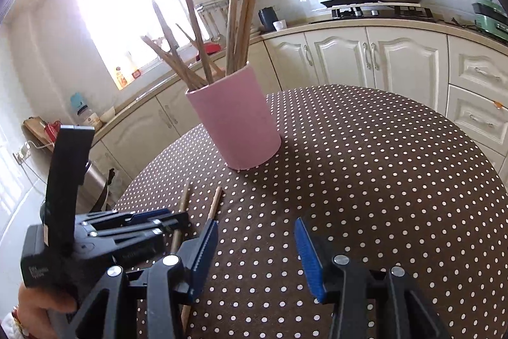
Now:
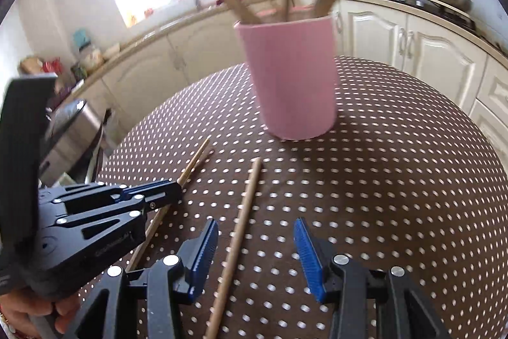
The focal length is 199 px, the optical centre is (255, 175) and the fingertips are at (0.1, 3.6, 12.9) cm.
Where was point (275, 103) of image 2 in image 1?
[227, 143]
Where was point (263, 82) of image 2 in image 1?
[212, 130]
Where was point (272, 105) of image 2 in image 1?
[225, 145]
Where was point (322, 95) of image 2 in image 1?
[261, 128]
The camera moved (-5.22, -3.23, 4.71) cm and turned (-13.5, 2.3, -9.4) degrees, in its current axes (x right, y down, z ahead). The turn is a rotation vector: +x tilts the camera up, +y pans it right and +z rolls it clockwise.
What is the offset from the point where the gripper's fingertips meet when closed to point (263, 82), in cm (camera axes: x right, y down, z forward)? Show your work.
Same point in image 1: (212, 130)
Lens distortion: small
Corrected for the turn = (212, 130) rotated by (13.5, -2.3, 9.4) degrees = (212, 68)
Shift in x = 212 - 263 = -51 px
Pixels from centre = 212 - 255 = -43 px
Depth = (focal length * move right - pixels from centre * move ahead) / shift = (199 * (-5.22) - (-43) * 4.71) / (-51) = (-1038.78 - (-202.53)) / (-51) = -836.25 / (-51) = 16.4 cm
Right of the camera ≈ 0.7 cm
Down from the camera ≈ -8.2 cm
Offset = (right, down, depth) - fingertips = (0.7, -8.2, 16.4) - (0.1, 3.6, 12.9) = (0.6, -11.8, 3.5) cm
Between the fingers? no
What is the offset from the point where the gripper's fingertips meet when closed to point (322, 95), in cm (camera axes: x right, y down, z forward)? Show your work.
Same point in image 1: (261, 128)
Lens distortion: too large to triangulate
Depth ≈ 14.9 cm
Right of the camera ≈ 5.6 cm
Down from the camera ≈ -6.6 cm
Offset = (right, down, depth) - fingertips = (5.6, -6.6, 14.9) - (0.1, 3.6, 12.9) = (5.5, -10.2, 2.0) cm
Between the fingers? no
